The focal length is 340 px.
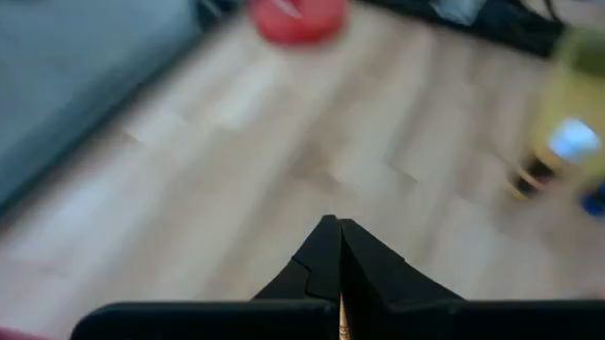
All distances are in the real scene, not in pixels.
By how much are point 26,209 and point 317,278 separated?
0.428 metres

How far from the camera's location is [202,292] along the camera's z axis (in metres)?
0.317

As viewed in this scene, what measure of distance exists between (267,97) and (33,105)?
1372 millimetres

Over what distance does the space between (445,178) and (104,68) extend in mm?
1557

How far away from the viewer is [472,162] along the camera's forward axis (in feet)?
1.273

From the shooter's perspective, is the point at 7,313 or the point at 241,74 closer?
the point at 7,313

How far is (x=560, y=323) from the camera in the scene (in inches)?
1.37

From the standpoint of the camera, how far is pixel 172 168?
1.284ft

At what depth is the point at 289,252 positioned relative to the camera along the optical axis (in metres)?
0.336

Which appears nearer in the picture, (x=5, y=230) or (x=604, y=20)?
(x=5, y=230)

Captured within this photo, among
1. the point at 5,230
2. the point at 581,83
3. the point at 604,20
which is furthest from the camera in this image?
the point at 604,20

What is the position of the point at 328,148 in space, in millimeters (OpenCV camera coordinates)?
(31, -25, 403)

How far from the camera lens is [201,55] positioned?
497mm

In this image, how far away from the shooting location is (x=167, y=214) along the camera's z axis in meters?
0.361

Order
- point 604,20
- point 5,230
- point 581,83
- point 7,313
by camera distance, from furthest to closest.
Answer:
point 604,20
point 581,83
point 5,230
point 7,313

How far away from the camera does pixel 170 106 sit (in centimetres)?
44.3

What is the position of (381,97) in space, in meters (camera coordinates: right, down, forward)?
(0.105, -0.095, 0.445)

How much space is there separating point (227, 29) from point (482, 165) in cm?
41.4

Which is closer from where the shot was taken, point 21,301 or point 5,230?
point 21,301

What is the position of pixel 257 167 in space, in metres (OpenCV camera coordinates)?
(-0.051, -0.003, 0.390)

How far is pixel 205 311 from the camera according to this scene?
35 millimetres

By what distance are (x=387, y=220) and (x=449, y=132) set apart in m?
0.149

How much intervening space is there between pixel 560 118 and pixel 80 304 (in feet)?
1.683
